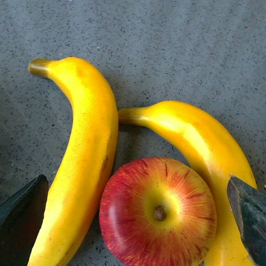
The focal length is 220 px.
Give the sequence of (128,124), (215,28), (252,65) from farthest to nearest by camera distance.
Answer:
(215,28) > (252,65) > (128,124)

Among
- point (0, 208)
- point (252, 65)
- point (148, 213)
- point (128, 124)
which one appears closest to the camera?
point (0, 208)

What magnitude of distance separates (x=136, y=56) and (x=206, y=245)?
0.670 feet

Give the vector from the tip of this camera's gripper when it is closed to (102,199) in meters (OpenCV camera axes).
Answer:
(-0.020, 0.018, 0.034)

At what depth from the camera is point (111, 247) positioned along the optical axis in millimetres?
121

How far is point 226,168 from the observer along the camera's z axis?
0.17 meters

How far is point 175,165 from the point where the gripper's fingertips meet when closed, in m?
0.04

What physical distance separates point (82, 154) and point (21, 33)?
0.648 ft

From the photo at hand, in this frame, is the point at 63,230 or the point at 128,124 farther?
the point at 128,124

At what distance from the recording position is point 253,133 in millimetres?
225

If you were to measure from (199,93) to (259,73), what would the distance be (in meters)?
0.08

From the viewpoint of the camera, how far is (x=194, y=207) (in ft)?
0.41

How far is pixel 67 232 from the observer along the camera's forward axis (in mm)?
139

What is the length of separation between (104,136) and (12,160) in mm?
91

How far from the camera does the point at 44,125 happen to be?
209mm

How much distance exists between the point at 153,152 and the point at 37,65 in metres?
0.14

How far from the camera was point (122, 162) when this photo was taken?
20.0 cm

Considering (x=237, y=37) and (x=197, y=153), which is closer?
(x=197, y=153)

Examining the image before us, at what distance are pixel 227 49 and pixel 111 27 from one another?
5.62 inches

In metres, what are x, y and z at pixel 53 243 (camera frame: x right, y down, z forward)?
(-0.050, 0.070, 0.136)

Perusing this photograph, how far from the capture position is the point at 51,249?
13.5cm

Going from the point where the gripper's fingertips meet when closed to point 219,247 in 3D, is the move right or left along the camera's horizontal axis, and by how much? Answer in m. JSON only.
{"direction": "right", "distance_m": 0.055}

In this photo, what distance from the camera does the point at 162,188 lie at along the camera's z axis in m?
0.13

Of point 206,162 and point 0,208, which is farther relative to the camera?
point 206,162

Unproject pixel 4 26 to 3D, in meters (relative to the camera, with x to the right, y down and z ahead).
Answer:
(-0.160, -0.134, 0.264)

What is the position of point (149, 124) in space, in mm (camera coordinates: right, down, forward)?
(14, -7, 201)

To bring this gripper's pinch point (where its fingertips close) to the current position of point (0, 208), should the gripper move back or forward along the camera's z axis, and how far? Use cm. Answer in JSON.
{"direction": "back", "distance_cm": 3.0}
